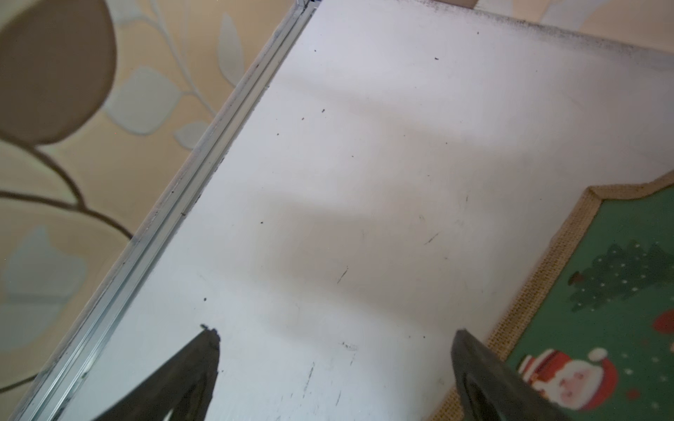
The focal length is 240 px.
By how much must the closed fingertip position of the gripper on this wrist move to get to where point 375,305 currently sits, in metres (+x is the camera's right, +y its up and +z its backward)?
(0.030, -0.018, -0.083)

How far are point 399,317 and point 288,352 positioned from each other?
0.278 ft

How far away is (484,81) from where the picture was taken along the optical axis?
0.25 meters

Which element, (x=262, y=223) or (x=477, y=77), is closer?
(x=262, y=223)

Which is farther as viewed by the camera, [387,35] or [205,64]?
[387,35]

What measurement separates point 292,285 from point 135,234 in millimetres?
187

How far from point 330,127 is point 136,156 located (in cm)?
18.5

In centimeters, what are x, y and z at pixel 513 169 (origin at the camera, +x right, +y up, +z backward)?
(16.3, 3.5, -21.5)

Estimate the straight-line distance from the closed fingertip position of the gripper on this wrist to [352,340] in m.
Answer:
0.09

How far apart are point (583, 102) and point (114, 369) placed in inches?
18.42

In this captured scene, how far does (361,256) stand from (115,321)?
0.666ft

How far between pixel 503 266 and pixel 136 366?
11.21 inches

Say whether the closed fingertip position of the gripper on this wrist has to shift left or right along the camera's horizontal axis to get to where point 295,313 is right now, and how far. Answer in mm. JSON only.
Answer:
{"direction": "left", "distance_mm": 30}

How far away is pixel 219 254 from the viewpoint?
0.20 metres

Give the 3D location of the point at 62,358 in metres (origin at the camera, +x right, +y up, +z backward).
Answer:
(-0.231, -0.118, -0.198)

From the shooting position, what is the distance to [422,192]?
209mm

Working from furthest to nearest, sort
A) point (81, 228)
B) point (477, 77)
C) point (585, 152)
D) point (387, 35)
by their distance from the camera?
point (387, 35) > point (477, 77) > point (585, 152) > point (81, 228)

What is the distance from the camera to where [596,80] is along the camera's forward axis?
0.25 metres

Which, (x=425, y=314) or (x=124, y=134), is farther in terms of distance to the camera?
(x=124, y=134)

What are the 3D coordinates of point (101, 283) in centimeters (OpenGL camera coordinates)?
(-22.6, -6.6, -22.6)

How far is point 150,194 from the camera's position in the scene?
9.67 inches

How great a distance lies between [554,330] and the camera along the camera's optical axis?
0.15 meters

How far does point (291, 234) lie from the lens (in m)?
0.20

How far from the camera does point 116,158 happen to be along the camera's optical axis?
0.20 m

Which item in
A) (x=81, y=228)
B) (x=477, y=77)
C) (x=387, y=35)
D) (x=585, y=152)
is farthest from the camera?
(x=387, y=35)

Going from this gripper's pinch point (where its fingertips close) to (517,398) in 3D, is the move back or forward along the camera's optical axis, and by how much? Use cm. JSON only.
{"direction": "back", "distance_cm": 3.2}

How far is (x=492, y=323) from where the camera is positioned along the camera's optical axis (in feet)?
0.56
